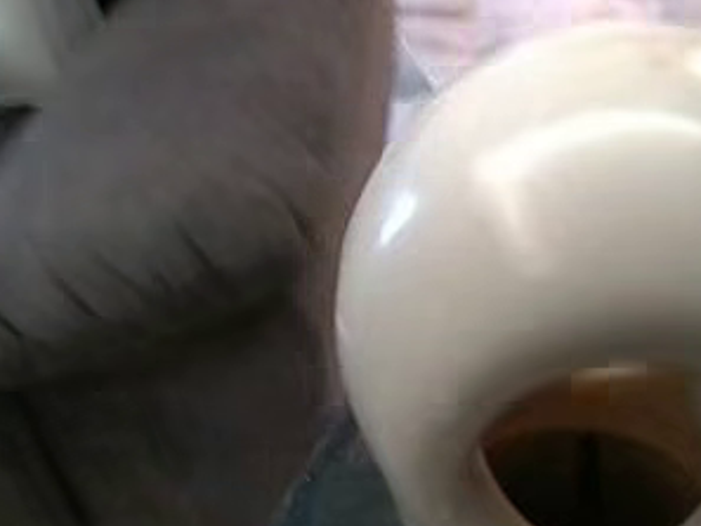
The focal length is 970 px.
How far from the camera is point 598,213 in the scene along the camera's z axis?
5.1 cm

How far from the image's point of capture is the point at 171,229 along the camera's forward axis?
590 mm

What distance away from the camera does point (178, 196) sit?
59.8 centimetres

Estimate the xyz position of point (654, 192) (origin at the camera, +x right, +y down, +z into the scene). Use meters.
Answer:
(0.016, -0.004, 0.051)

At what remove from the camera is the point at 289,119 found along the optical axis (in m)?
0.68

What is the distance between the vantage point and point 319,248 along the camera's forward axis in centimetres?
63.8

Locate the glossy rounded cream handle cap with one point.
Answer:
(617,307)

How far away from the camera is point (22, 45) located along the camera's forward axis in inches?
36.36

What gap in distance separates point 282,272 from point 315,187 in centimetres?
7.0

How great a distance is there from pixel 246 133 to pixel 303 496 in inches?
23.22

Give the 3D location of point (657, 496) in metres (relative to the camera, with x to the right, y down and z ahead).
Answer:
(0.020, 0.015, 0.058)

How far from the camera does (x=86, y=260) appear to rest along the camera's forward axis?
0.60 m

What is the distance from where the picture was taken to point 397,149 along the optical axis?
0.203ft
